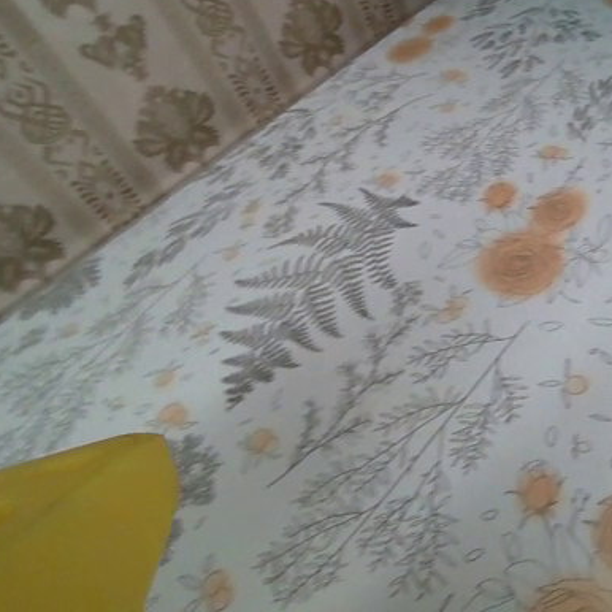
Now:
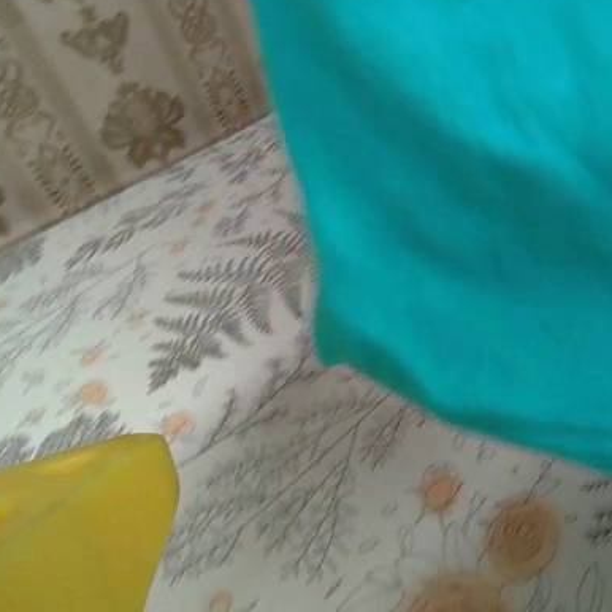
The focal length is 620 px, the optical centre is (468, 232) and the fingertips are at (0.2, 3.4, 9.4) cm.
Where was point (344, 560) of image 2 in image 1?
[452, 572]
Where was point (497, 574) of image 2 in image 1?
out of view
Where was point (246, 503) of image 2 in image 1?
[343, 518]
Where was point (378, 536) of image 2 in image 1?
[482, 544]
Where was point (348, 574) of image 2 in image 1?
[458, 587]
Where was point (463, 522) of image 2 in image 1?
[569, 523]
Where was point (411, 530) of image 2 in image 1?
[516, 535]
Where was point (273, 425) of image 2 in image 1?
[357, 435]
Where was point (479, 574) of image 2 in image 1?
[594, 578]
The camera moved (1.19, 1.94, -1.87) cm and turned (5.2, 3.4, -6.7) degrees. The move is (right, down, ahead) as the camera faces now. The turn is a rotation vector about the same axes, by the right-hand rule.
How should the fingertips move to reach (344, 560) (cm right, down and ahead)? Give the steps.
Match in image 1: (452, 572)
Lens distortion: small
Without the rotation = (452, 572) rotated by (-5.2, -3.4, 6.7) degrees = (368, 644)
Disparity in y = 644 - 560 = 84 px
Pixels from centre = 644 - 232 = 412 px
Depth = (focal length × move down - pixels from centre × move ahead) / disparity = (620 × 1.94 - 412 × (-1.87)) / 84 = (1202.8 - (-770.44)) / 84 = 1973.24 / 84 = 23.5 cm
Right of the camera ≈ -4.7 cm
Down from the camera ≈ 12.6 cm
From the fingertips = (right, down, depth) - fingertips = (-4.7, 12.6, 23.5) - (0.2, 3.4, 9.4) = (-4.9, 9.2, 14.1) cm
Is that point where the fingertips would close? no
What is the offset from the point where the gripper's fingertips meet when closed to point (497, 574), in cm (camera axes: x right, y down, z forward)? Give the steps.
Match in image 1: out of view, so can't triangulate
Depth by eye ≈ 22.3 cm
Right of the camera = (x - centre x) × depth / focal length = (497 - 468) × 22.3 / 620 = 1.0 cm
Down from the camera = (y - centre y) × depth / focal length = (574 - 232) × 22.3 / 620 = 12.3 cm
From the fingertips = (right, down, depth) - fingertips = (1.0, 12.3, 22.3) - (0.2, 3.4, 9.4) = (0.8, 8.9, 12.9) cm
Is that point where the fingertips would close? no
